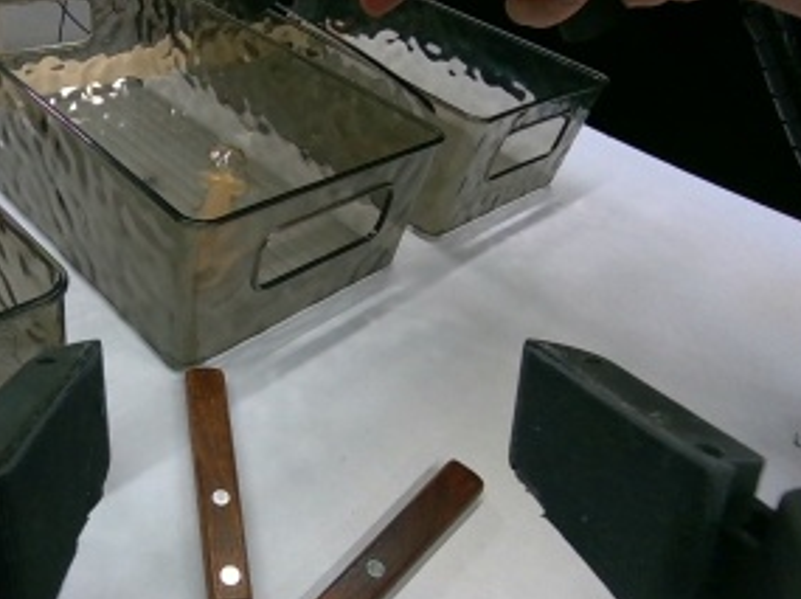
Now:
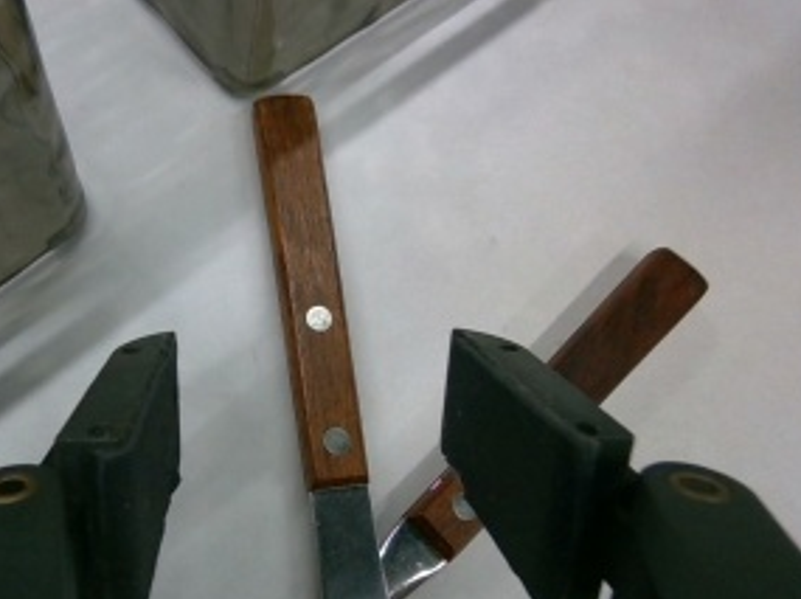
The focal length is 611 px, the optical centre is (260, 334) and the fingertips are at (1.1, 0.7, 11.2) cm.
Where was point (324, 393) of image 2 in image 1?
[222, 544]
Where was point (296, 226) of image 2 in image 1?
[208, 443]
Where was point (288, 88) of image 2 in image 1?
[209, 365]
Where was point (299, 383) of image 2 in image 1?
[207, 541]
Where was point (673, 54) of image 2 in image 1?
[456, 351]
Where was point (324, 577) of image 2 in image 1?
out of view
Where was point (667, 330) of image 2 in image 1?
[459, 510]
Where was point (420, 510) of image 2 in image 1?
out of view
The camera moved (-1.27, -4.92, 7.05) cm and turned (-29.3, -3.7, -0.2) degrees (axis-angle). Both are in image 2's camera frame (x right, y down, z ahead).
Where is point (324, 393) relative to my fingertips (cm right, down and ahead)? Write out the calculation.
In image 1: (222, 544)
Lens distortion: small
With the camera's turn undone = (222, 544) rotated by (29.3, 3.7, 0.2) degrees = (263, 222)
Shift in y = 222 - 393 = -171 px
Pixels from centre = 222 - 334 = -112 px
Depth = (focal length · move down - pixels from centre · move ahead) / shift = (611 · (-4.92) - (-112) · 7.05) / (-171) = (-3006.12 - (-789.6)) / (-171) = -2216.52 / (-171) = 13.0 cm
Right of the camera = (x - centre x) · depth / focal length = (324 - 260) · 13.0 / 611 = 1.4 cm
Down from the camera = (y - centre y) · depth / focal length = (393 - 334) · 13.0 / 611 = 1.3 cm
Offset = (right, down, depth) - fingertips = (1.4, 1.3, 13.0) - (1.1, 0.7, 11.2) = (0.3, 0.6, 1.8) cm
Between the fingers? maybe
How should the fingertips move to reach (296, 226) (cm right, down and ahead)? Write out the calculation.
In image 1: (208, 443)
Lens distortion: small
With the camera's turn undone = (208, 443) rotated by (29.3, 3.7, 0.2) degrees = (247, 121)
Shift in y = 121 - 226 = -105 px
Pixels from centre = 121 - 334 = -213 px
Depth = (focal length · move down - pixels from centre · move ahead) / shift = (611 · (-4.92) - (-213) · 7.05) / (-105) = (-3006.12 - (-1501.65)) / (-105) = -1504.47 / (-105) = 14.3 cm
Right of the camera = (x - centre x) · depth / focal length = (296 - 260) · 14.3 / 611 = 0.8 cm
Down from the camera = (y - centre y) · depth / focal length = (226 - 334) · 14.3 / 611 = -2.5 cm
Offset = (right, down, depth) - fingertips = (0.8, -2.5, 14.3) - (1.1, 0.7, 11.2) = (-0.3, -3.2, 3.1) cm
Between the fingers? no
